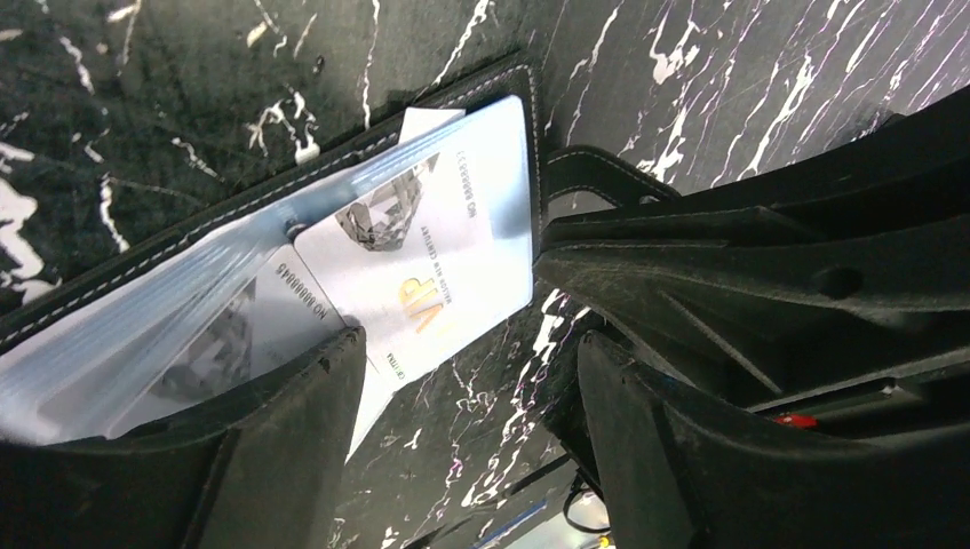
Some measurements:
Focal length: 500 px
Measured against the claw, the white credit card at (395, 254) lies left.
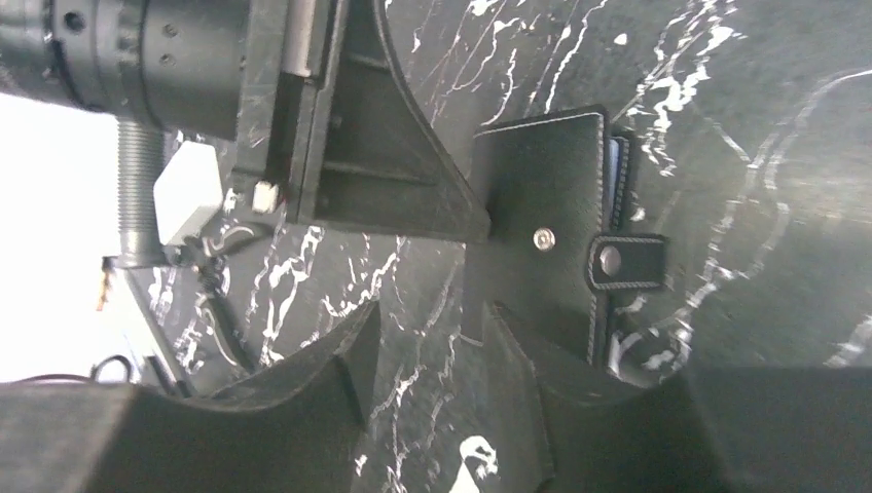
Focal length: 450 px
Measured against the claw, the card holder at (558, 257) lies right.
